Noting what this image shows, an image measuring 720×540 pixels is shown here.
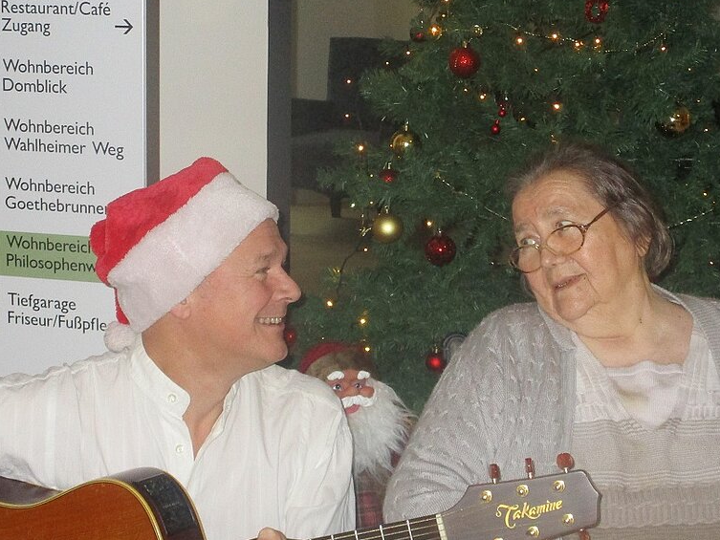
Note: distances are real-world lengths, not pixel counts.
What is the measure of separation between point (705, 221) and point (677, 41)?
17.6 inches

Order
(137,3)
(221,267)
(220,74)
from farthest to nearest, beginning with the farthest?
1. (220,74)
2. (137,3)
3. (221,267)

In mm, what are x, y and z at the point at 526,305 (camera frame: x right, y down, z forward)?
(290, 62, 2095)

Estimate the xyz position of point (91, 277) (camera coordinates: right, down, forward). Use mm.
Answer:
(-505, 15, 2314)

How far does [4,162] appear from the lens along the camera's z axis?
2332mm

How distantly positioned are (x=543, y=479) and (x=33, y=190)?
1.23 metres

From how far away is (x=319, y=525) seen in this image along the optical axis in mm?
1706

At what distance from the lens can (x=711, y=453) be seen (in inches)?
73.7

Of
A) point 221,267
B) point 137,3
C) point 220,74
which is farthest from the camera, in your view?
point 220,74

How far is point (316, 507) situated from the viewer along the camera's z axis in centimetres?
172

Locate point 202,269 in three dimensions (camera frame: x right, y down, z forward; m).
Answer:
(-0.22, 0.00, 1.75)

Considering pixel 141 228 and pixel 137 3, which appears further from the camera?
pixel 137 3

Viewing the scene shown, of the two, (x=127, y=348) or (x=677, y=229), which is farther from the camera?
(x=677, y=229)

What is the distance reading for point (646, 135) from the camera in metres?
2.90

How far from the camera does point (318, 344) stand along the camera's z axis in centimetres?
282

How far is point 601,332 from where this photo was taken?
1998mm

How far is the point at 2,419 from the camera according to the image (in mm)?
1791

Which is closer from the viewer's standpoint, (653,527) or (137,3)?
(653,527)

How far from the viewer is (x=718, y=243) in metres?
3.01

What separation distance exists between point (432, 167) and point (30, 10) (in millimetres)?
1038

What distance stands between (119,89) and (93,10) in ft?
0.49

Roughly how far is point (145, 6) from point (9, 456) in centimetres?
88

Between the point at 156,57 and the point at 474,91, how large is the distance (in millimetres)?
977
